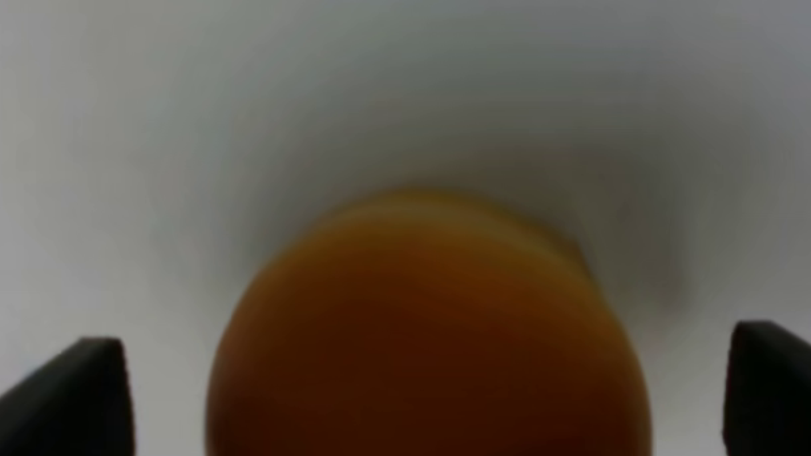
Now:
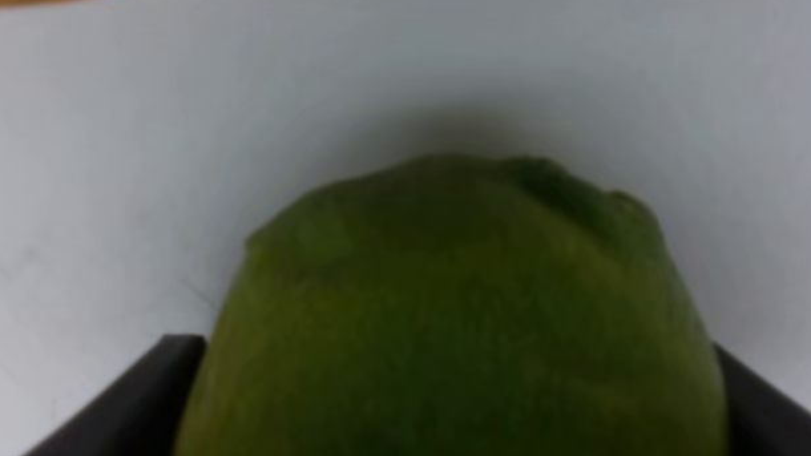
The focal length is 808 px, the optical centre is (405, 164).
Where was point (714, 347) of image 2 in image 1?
on the gripper
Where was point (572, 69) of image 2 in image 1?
out of view
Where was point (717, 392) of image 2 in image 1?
on the gripper
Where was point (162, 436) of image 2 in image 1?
on the gripper
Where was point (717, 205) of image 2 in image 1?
out of view
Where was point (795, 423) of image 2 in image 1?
on the gripper
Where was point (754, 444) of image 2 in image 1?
on the gripper
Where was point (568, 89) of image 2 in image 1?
out of view
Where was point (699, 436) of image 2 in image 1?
on the gripper
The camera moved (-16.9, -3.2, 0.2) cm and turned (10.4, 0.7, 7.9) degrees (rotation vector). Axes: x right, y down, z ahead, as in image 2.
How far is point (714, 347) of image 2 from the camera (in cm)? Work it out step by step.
Same point in image 1: it moves with the camera, so can't triangulate
Estimated depth ~ 10.8 cm
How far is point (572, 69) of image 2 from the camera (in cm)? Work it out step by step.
Same point in image 1: out of view, so can't triangulate
Estimated depth ~ 13.4 cm
